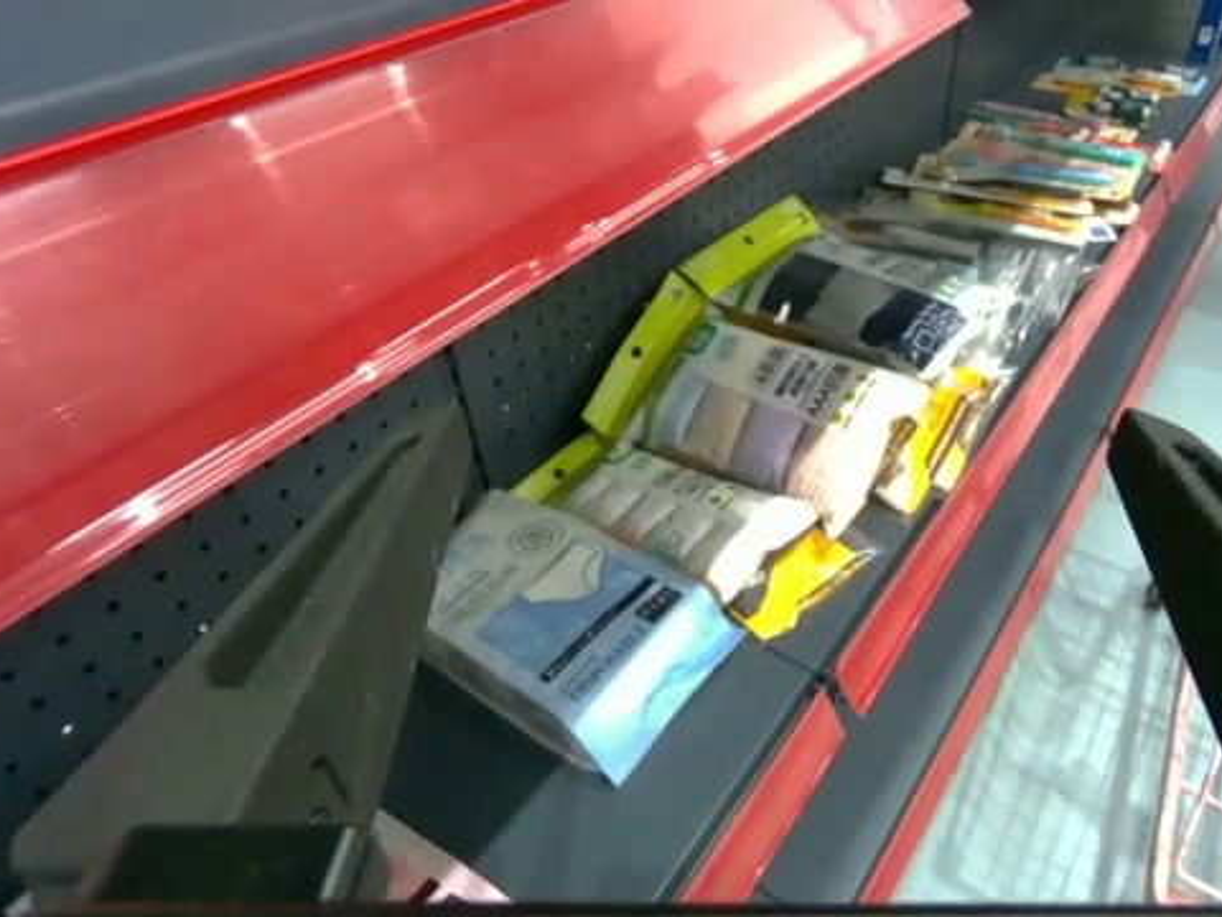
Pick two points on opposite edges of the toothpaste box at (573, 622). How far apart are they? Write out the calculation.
Real size ≈ 12.4 cm
Opposite edges: (510, 718), (624, 546)
Size in pixels = √((624 - 510)² + (718 - 546)²) = 206 px
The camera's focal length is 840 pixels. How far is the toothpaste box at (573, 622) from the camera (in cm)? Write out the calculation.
Depth = focal length · real size / size in pixels = 840 · 12.4 / 206 = 50.6 cm
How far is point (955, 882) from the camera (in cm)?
91.8
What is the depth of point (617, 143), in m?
0.15
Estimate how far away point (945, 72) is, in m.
1.08
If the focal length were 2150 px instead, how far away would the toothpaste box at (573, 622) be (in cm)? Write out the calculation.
Depth = focal length · real size / size in pixels = 2150 · 12.4 / 206 = 129.4 cm
